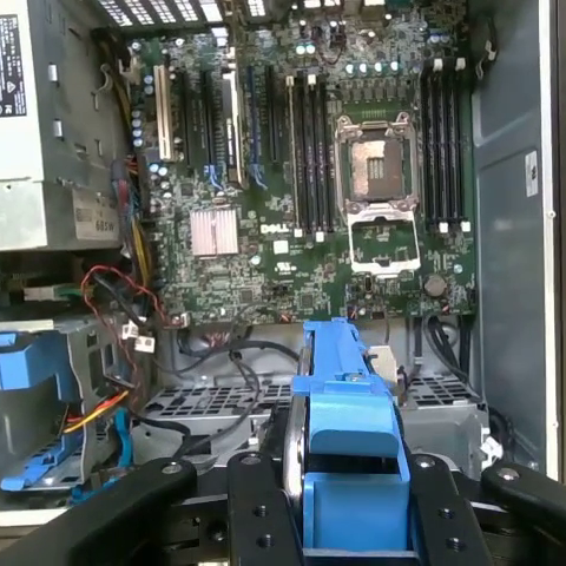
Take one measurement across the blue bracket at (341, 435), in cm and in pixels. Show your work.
Real size ≈ 2.0 cm
Endpoints: (308, 438), (398, 432)
Apparent size = √((398 - 308)² + (438 - 432)²) = 90 px
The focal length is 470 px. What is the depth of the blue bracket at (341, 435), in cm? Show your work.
Depth = focal length · real size / apparent size = 470 · 2.0 / 90 = 10.4 cm
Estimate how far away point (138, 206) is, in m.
0.438
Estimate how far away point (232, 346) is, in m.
0.461
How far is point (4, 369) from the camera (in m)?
0.326
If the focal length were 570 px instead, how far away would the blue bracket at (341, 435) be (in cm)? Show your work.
Depth = focal length · real size / apparent size = 570 · 2.0 / 90 = 12.7 cm
